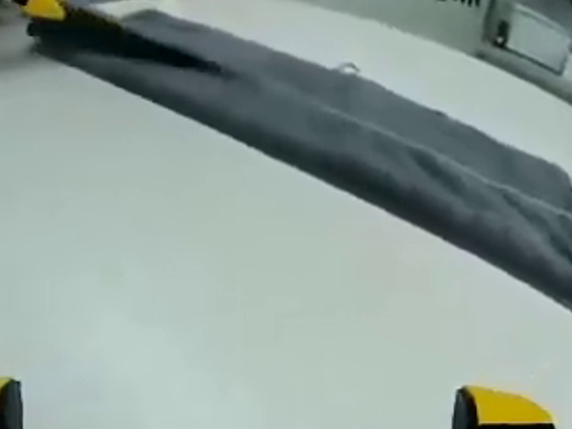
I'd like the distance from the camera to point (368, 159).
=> Roughly 29.6 centimeters.
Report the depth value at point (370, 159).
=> Roughly 29.7 centimeters.
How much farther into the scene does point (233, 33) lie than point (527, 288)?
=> Roughly 38.5 centimeters.
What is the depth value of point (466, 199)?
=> Roughly 27.8 centimeters.
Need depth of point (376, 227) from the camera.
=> Roughly 25.0 centimeters.
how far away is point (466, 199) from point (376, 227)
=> Roughly 8.4 centimeters.
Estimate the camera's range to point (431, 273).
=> Roughly 22.4 centimeters.
